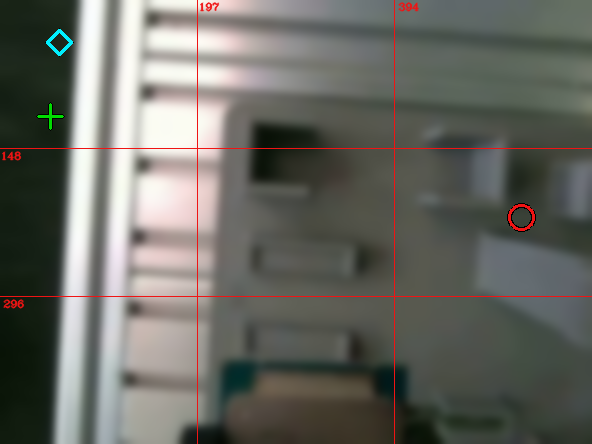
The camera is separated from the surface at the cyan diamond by 116.6 cm.
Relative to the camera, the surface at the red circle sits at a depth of 34.9 cm.
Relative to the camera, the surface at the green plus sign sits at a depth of 117.3 cm.
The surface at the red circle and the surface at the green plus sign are 102.6 cm apart.
